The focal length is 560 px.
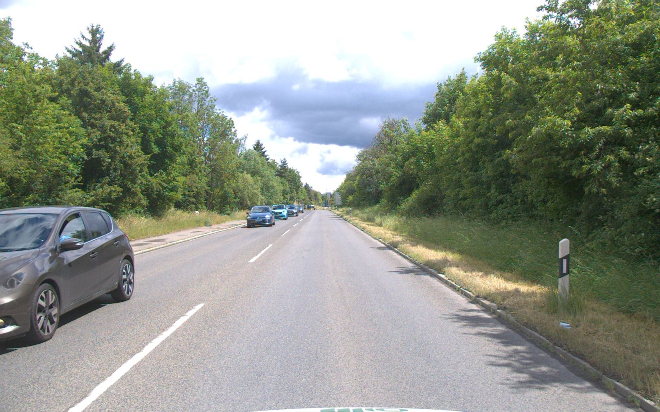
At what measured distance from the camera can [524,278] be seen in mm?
12105

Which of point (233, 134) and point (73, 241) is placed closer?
point (73, 241)

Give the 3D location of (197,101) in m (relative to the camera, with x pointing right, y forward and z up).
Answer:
(-14.24, 57.49, 10.03)

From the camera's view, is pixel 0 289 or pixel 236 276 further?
pixel 236 276

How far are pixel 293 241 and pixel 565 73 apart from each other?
41.1ft

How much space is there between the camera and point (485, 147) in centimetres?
2345

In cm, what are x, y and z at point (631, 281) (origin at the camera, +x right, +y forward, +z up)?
(501, 939, -127)

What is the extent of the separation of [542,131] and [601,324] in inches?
236

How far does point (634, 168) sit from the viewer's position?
11499 mm

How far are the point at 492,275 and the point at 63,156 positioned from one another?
2318 cm

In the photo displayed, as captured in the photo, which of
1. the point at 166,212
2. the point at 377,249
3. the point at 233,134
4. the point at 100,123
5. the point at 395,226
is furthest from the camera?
the point at 233,134

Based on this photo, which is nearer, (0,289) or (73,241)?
(0,289)

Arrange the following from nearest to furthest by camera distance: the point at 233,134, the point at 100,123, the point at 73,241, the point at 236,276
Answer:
the point at 73,241, the point at 236,276, the point at 100,123, the point at 233,134

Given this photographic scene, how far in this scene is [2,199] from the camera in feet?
64.6

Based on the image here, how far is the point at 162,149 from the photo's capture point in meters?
38.6

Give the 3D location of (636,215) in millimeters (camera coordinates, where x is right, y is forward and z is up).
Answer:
(6538, 12067, -275)

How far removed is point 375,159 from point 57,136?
119 ft

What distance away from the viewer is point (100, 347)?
5985 millimetres

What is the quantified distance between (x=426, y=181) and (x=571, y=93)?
25.5 meters

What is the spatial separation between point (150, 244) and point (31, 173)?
5.81 m

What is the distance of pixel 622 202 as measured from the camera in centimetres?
1132

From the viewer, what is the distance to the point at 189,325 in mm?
6934

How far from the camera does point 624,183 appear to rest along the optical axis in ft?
36.1
